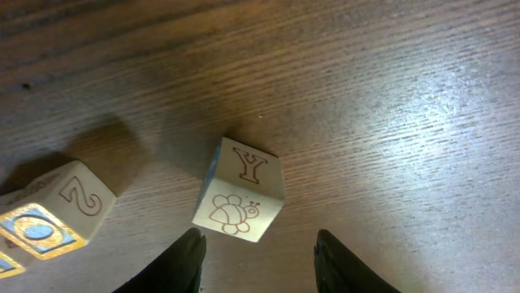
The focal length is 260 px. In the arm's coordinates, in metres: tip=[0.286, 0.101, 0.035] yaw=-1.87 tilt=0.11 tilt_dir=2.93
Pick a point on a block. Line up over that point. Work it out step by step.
Block: pixel (240, 191)
Going straight down, the gripper lands at: (257, 211)
Error right in the picture ≈ -0.007 m
Error up in the picture ≈ 0.009 m
Picture right, in the arm's axes = (cos(yaw), sin(yaw)) = (cos(-1.87), sin(-1.87)) = (-0.295, -0.956)
Picture up, in the arm's axes = (-sin(yaw), cos(yaw)) = (0.956, -0.295)
Move = error right × picture right + error up × picture up = -0.007 × (-0.295, -0.956) + 0.009 × (0.956, -0.295) = (0.011, 0.004) m
New position = tip + move = (0.286, 0.101) + (0.011, 0.004) = (0.297, 0.105) m
Length of the move = √(0.011² + 0.004²) = 0.012 m
Lined up to begin with (within 0.02 m)? 0.012 < 0.02, so yes
